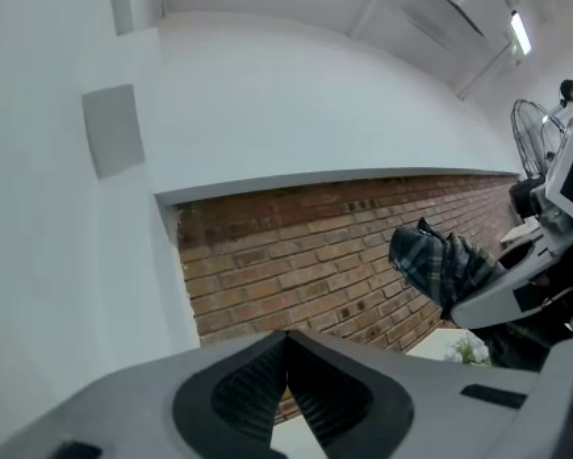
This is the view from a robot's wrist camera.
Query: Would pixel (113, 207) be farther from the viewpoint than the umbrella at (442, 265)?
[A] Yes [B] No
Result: A
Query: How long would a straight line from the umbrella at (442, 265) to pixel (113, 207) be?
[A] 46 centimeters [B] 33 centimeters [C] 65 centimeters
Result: C
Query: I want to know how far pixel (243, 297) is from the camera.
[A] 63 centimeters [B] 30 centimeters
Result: A
